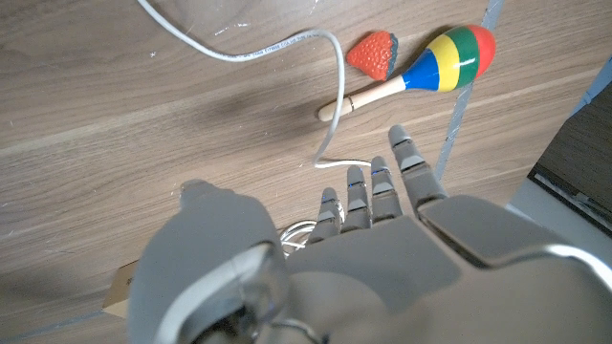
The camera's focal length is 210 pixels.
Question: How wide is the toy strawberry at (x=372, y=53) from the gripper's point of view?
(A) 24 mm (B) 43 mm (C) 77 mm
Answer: B

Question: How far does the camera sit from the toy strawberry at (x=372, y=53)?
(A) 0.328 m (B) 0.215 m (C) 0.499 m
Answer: B

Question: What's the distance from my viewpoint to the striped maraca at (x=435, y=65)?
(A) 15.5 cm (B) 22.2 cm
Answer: B

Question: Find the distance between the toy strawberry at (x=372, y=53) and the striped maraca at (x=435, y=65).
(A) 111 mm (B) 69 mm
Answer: B

